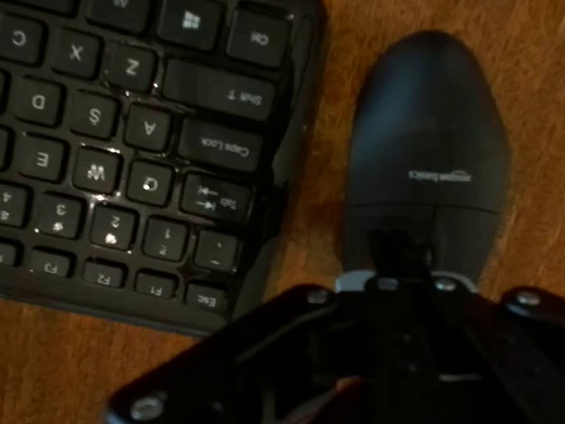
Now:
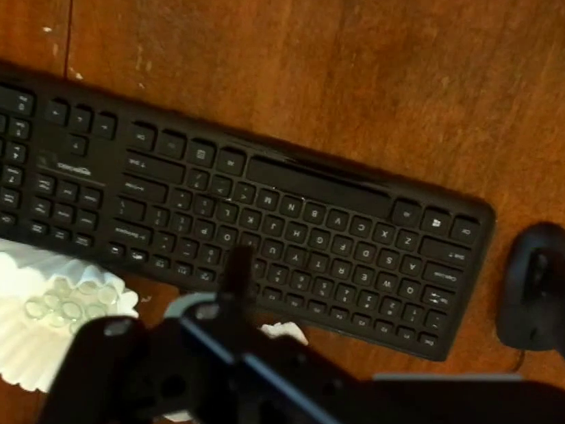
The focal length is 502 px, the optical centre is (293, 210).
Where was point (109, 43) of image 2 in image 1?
out of view
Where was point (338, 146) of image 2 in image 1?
out of view
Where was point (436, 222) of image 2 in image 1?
[191, 20]
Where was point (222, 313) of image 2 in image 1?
on the gripper
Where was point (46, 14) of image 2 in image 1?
out of view
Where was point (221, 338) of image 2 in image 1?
on the gripper
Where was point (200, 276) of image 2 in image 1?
out of view
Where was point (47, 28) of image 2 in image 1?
out of view
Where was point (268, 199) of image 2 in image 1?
out of view
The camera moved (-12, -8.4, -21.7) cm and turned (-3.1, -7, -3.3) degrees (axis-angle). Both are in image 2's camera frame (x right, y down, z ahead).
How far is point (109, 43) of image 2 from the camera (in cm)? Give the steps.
Same point in image 1: out of view, so can't triangulate
Depth ≈ 38.3 cm
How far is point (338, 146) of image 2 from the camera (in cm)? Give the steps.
Same point in image 1: out of view, so can't triangulate
Depth ≈ 39.2 cm
